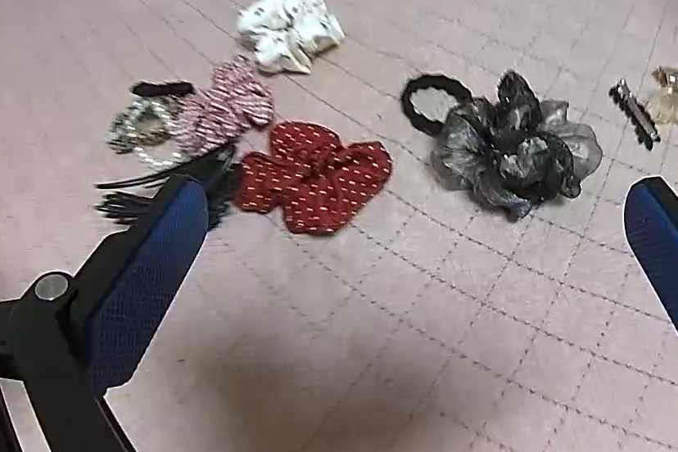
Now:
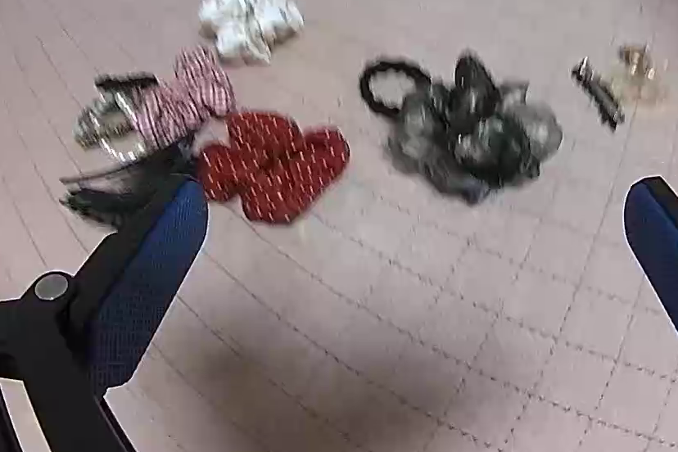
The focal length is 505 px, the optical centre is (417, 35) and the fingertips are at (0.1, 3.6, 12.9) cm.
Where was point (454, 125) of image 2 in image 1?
[499, 143]
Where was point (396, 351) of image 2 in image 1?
[436, 364]
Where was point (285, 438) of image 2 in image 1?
[314, 446]
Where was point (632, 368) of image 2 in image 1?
[666, 383]
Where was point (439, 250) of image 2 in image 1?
[480, 266]
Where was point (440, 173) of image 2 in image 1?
[483, 189]
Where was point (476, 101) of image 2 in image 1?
[521, 120]
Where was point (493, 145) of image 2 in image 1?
[538, 164]
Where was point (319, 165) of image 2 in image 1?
[363, 179]
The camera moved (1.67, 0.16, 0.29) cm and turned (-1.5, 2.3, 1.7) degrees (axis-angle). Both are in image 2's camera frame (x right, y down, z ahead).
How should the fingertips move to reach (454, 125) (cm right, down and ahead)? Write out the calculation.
Match in image 1: (499, 143)
Lens distortion: small
With the camera's turn undone = (499, 143) rotated by (1.5, -2.3, -1.7) degrees = (481, 127)
Parallax in x = 481 - 454 = 27 px
Pixels from centre = 481 - 417 = 64 px
Depth = (focal length * move right - pixels from centre * move ahead) / parallax = (505 * 1.67 - 64 * 0.29) / 27 = (843.35 - 18.56) / 27 = 824.79 / 27 = 30.5 cm
Right of the camera = (x - centre x) * depth / focal length = (454 - 417) * 30.5 / 505 = 2.2 cm
Down from the camera = (y - centre y) * depth / focal length = (125 - 35) * 30.5 / 505 = 5.4 cm
From the fingertips = (right, down, depth) - fingertips = (2.2, 5.4, 30.5) - (0.1, 3.6, 12.9) = (2.1, 1.8, 17.6) cm
If I closed now, would that point be between the fingertips? no
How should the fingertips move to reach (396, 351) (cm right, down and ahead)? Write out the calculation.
Match in image 1: (436, 364)
Lens distortion: too large to triangulate
Depth: about 22.7 cm
Right of the camera: about -1.1 cm
Down from the camera: about 16.6 cm
From the fingertips = (right, down, depth) - fingertips = (-1.1, 16.6, 22.7) - (0.1, 3.6, 12.9) = (-1.2, 13.0, 9.8) cm
If I closed now, would that point be between the fingertips? no
